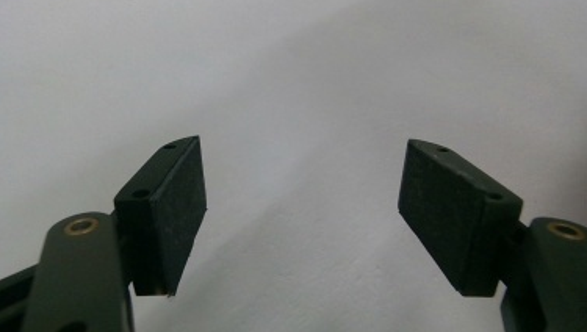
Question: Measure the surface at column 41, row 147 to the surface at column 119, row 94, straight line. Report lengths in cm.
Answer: Straight-line distance, the surface at column 41, row 147 to the surface at column 119, row 94: 4.4 centimetres.

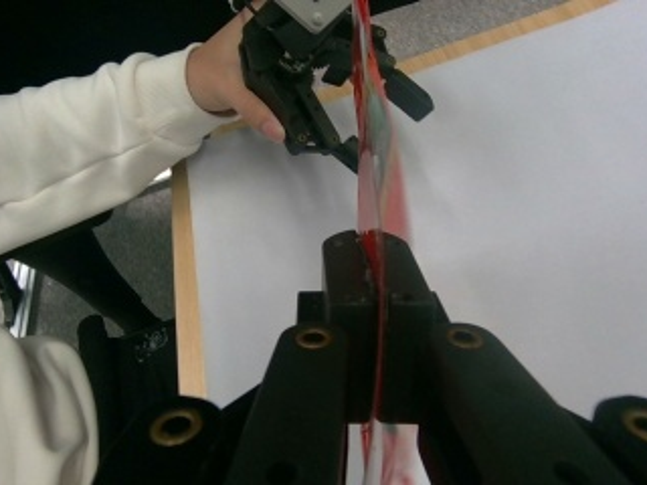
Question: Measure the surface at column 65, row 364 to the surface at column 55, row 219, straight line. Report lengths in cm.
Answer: Straight-line distance, the surface at column 65, row 364 to the surface at column 55, row 219: 15.6 centimetres.

